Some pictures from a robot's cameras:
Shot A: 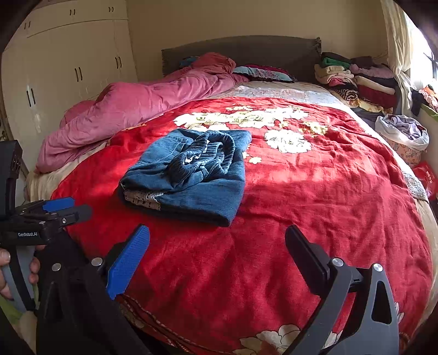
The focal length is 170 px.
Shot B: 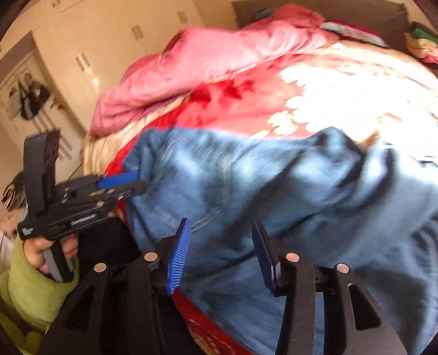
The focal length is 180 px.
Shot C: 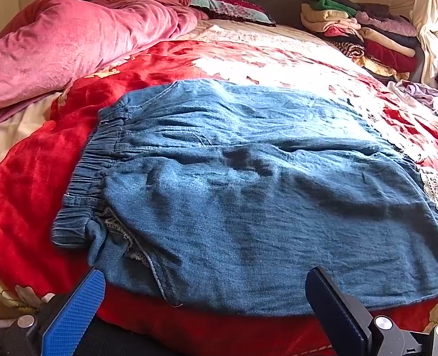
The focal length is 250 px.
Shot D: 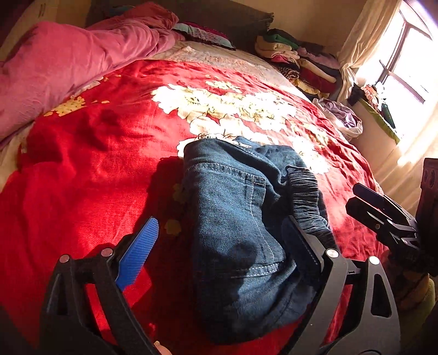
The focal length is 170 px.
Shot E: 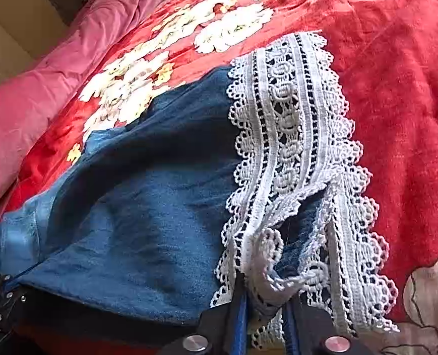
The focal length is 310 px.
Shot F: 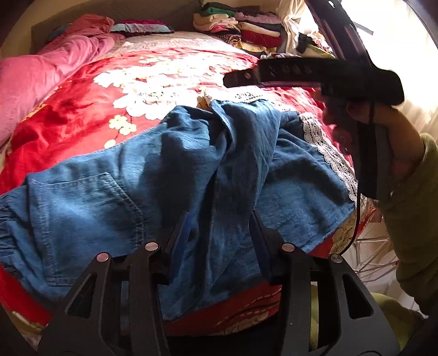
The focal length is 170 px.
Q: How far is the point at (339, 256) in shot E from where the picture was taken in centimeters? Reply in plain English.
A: From where the picture was taken, the point at (339, 256) in shot E is about 12.7 cm away.
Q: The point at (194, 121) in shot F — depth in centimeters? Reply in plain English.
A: From where the picture was taken, the point at (194, 121) in shot F is about 20.4 cm away.
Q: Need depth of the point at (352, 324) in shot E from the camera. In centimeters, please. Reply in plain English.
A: Measured from the camera, the point at (352, 324) in shot E is 11.5 cm away.
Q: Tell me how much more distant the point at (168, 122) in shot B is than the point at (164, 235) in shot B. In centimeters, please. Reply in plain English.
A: The point at (168, 122) in shot B is farther from the camera than the point at (164, 235) in shot B by 17.6 cm.
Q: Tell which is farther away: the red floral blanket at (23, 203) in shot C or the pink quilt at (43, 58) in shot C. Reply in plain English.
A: Of the red floral blanket at (23, 203) in shot C and the pink quilt at (43, 58) in shot C, the more remote from the camera is the pink quilt.
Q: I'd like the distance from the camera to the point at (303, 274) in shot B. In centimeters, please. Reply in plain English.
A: The estimated depth of the point at (303, 274) in shot B from the camera is 5.9 cm.
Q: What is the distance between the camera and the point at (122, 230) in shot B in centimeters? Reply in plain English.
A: The image puts the point at (122, 230) in shot B at a depth of 23.1 cm.
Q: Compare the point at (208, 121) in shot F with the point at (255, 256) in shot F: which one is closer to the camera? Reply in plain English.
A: Looking at the point at (208, 121) in shot F and the point at (255, 256) in shot F, what sits nearer the lens is the point at (255, 256) in shot F.
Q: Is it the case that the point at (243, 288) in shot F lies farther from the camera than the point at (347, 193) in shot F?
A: No.
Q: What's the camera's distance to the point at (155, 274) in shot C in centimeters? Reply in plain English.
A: The point at (155, 274) in shot C has a depth from the camera of 15.5 cm.
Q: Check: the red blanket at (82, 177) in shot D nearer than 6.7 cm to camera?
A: No.
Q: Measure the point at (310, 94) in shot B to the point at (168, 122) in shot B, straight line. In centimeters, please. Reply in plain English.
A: Taking depth into account, the point at (310, 94) in shot B and the point at (168, 122) in shot B are 28.3 cm apart.
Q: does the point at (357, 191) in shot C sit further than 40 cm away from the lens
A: No.
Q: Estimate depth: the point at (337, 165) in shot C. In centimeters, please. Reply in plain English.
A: From the lens, the point at (337, 165) in shot C is about 26.6 cm away.
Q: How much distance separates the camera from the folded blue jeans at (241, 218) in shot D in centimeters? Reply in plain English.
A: The camera depth at the folded blue jeans at (241, 218) in shot D is 12.9 cm.
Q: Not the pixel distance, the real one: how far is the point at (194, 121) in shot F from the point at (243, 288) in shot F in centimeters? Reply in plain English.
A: Taking depth into account, the point at (194, 121) in shot F and the point at (243, 288) in shot F are 19.3 cm apart.
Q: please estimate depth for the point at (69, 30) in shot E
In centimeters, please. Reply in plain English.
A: From the lens, the point at (69, 30) in shot E is about 147.9 cm away.
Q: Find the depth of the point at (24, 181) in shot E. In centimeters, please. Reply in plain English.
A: The camera is separated from the point at (24, 181) in shot E by 50.1 cm.
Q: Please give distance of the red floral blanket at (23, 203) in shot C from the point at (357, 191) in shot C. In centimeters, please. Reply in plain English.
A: Measured in 3D, the distance from the red floral blanket at (23, 203) in shot C to the point at (357, 191) in shot C is 34.6 cm.
